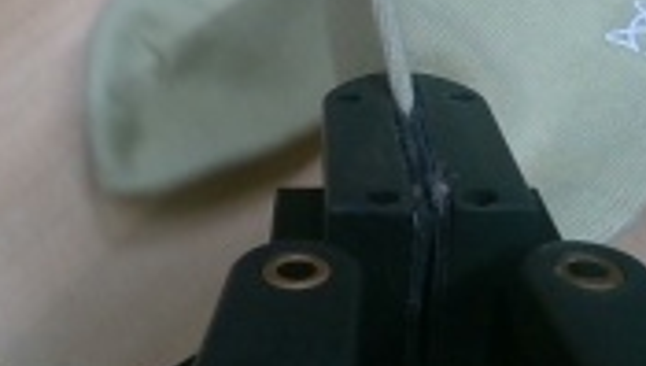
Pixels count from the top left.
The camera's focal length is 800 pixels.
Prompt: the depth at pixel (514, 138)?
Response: 114 mm

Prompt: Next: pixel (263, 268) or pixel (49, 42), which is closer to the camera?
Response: pixel (263, 268)

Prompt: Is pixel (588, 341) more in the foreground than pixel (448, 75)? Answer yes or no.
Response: yes

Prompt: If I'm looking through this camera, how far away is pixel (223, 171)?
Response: 193 mm

